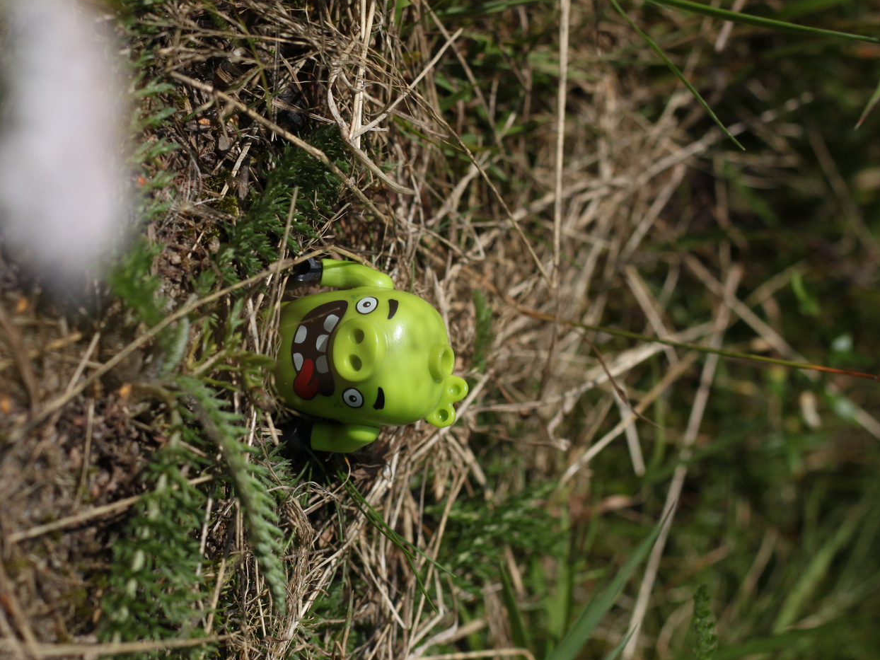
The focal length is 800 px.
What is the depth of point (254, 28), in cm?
18.3
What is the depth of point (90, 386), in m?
0.166
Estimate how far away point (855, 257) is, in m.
0.311
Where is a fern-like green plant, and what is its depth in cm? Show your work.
Position in the image: (244, 480)
Edges: (196, 379), (283, 608)
Span in pixels = sqrt((283 - 196)**2 + (608 - 379)**2) = 245 px
True span ~ 5.0 cm
Depth = focal length * true span / span in pixels = 800 * 5.0 / 245 = 16.3 cm
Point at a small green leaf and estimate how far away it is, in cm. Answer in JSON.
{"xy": [673, 68], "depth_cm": 18.4}
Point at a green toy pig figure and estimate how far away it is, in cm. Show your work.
Position in the image: (361, 356)
Edges: (293, 281), (446, 425)
Span in pixels = sqrt((446 - 293)**2 + (425 - 281)**2) = 210 px
True span ~ 4.6 cm
Depth = focal length * true span / span in pixels = 800 * 4.6 / 210 = 17.5 cm
